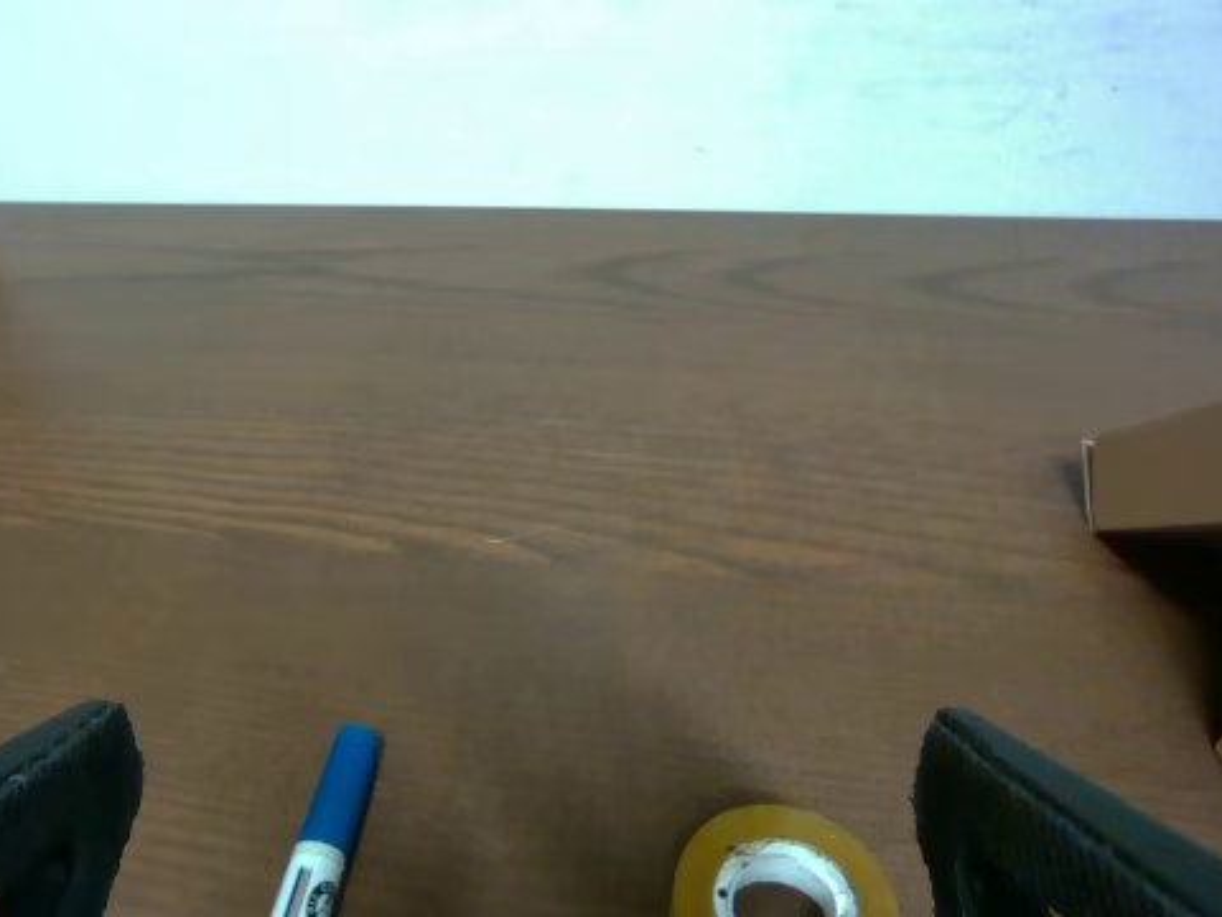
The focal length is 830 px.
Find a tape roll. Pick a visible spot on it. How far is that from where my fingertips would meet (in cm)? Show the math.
Where the fingertips would meet: at (507, 752), depth ≈ 9.5 cm
Tape roll: at (777, 844), depth ≈ 21.9 cm
Ahead = object depth - fingertip depth = 21.9 - 9.5 = 12.4 cm
Right of the fingertips ≈ 7.1 cm
Down from the fingertips ≈ 6.8 cm
Total distance = sqrt(ahead^2 + right^2 + down^2) = sqrt(12.4^2 + 7.1^2 + 6.8^2) = 15.8 cm
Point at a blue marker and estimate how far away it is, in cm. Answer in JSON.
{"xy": [332, 829], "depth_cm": 23.2}
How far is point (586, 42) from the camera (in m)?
0.51
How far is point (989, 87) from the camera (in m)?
0.49
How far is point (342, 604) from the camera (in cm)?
31.3
